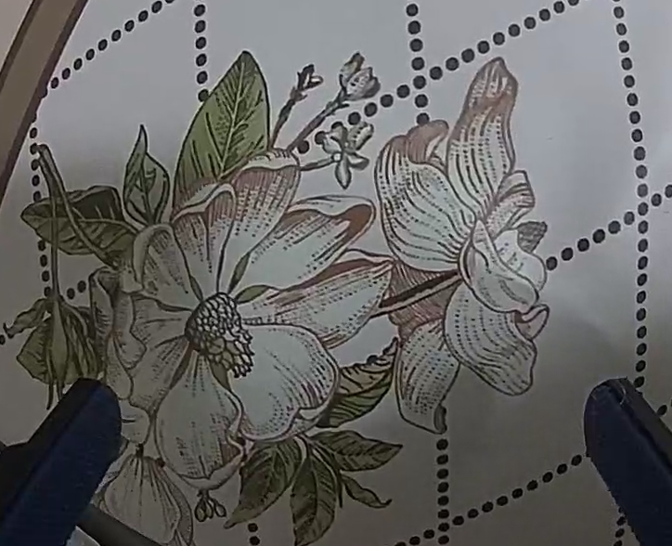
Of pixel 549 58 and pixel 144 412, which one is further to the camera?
pixel 144 412

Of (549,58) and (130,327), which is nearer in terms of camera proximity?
(549,58)

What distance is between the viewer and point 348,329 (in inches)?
5.78

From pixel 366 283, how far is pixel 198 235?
1.81 inches

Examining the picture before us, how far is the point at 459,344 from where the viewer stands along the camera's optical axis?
0.474 feet

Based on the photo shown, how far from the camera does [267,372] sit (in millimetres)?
151

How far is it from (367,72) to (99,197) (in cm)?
8.1

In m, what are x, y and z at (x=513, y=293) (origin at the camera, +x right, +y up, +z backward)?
(0.045, -0.006, -0.140)

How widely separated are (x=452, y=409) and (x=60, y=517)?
3.98 inches

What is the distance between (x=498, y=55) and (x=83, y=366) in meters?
0.146

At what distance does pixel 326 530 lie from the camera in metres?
0.157

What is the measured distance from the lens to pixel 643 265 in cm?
13.5

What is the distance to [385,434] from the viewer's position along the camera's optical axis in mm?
150

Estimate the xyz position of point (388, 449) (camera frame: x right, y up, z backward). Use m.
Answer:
(0.014, -0.049, -0.151)

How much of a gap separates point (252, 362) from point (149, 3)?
103 millimetres

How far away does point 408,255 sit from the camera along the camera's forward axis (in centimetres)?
14.2

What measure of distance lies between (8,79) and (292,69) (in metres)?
0.091

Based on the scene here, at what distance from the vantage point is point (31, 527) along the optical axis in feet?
0.241

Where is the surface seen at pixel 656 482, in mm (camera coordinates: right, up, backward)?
(53, -37, -80)

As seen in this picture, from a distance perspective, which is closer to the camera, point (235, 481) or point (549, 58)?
point (549, 58)

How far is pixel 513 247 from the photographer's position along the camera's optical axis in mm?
139
